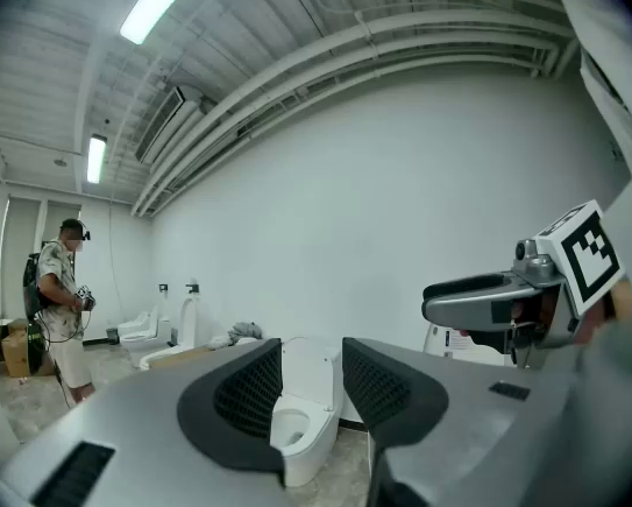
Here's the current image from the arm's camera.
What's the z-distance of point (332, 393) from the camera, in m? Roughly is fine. It's roughly 0.81 m from the lens.
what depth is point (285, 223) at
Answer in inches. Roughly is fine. Around 53 in.
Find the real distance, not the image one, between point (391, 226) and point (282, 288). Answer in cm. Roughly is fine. 88 cm or so.
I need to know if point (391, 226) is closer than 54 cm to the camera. No.
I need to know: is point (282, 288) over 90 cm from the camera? Yes.
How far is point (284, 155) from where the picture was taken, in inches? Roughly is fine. The camera is 55 in from point (284, 155).
